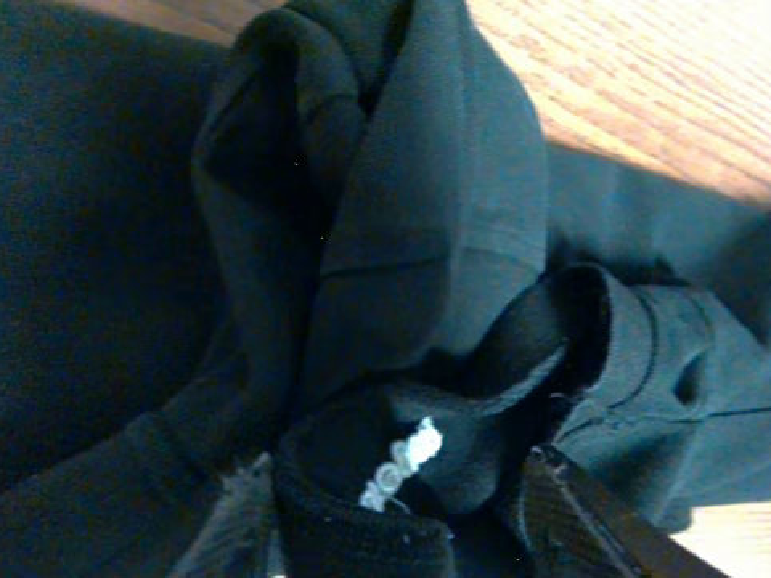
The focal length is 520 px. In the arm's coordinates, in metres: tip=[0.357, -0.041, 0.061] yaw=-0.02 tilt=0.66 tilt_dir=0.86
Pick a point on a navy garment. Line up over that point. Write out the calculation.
Navy garment: pixel (238, 278)
Where the gripper would land: (294, 408)
Gap right in the picture ≈ -0.022 m
Gap up in the picture ≈ 0.038 m
Picture right, in the arm's axes = (cos(yaw), sin(yaw)) = (cos(-0.02), sin(-0.02)) = (1.000, -0.020)
Picture up, in the arm's axes = (-sin(yaw), cos(yaw)) = (0.020, 1.000)
Move = gap right × picture right + gap up × picture up = -0.022 × (1.000, -0.020) + 0.038 × (0.020, 1.000) = (-0.021, 0.038) m
Goal = tip + move = (0.357, -0.041) + (-0.021, 0.038) = (0.336, -0.003) m
Distance to move = √((-0.021)² + 0.038²) = 0.043 m
Lined up before the move (within 0.02 m)? 0.043 ≥ 0.02, so no
